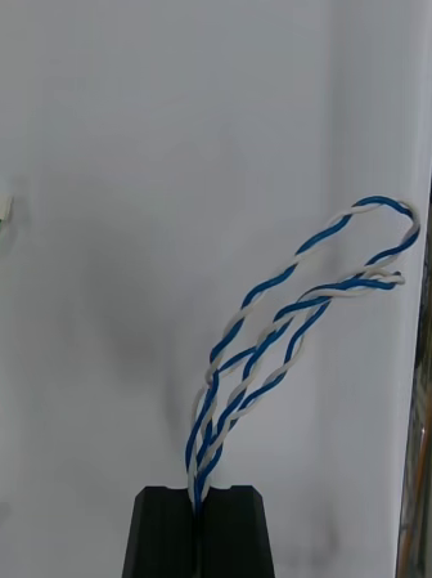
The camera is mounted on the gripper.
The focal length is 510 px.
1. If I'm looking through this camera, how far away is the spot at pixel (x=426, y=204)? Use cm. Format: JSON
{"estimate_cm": 11.8}
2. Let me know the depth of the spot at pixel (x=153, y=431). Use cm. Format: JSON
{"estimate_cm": 13.3}
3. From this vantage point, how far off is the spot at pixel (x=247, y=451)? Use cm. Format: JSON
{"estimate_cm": 13.6}
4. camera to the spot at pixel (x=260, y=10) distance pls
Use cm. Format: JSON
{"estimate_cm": 10.3}
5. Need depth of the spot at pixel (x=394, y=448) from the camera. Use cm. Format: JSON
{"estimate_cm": 13.8}
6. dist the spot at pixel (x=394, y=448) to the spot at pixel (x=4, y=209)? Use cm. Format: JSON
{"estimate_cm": 11.5}
